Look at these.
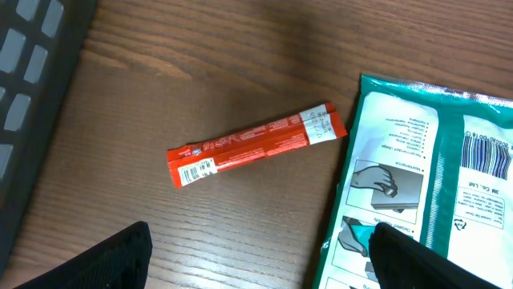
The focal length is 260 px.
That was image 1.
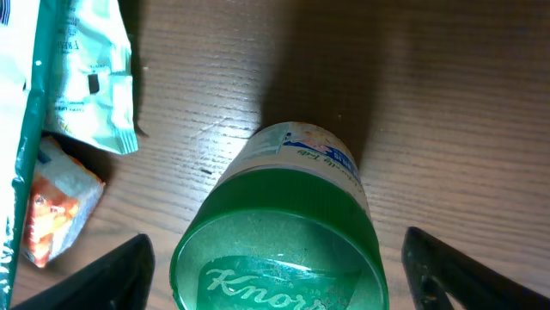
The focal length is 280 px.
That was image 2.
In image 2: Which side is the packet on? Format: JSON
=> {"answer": "left"}
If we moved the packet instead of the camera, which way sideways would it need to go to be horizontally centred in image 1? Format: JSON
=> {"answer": "left"}
